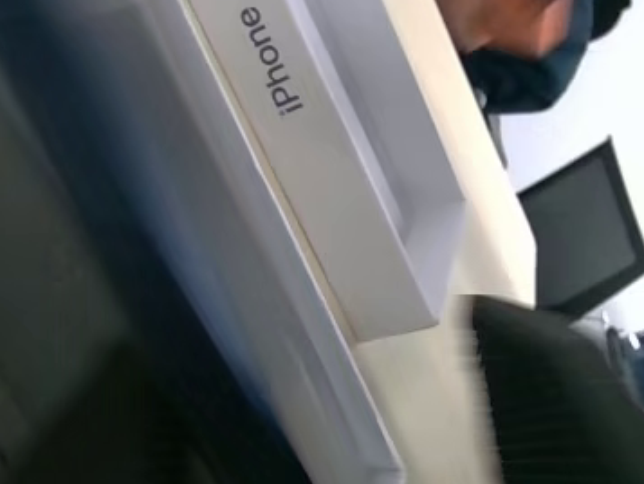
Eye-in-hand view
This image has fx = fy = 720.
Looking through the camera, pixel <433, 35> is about 21.3 inches away.
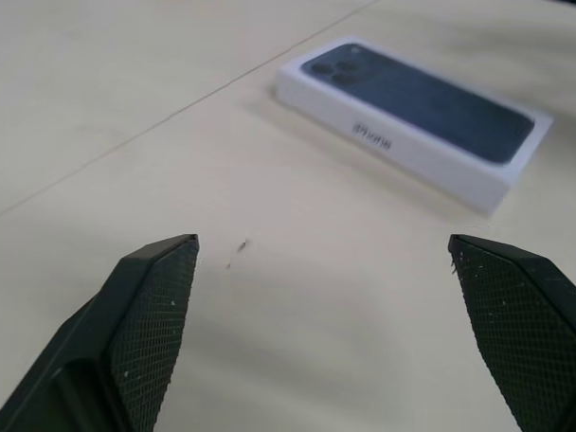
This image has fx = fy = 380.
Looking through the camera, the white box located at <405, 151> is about 9.6 inches away.
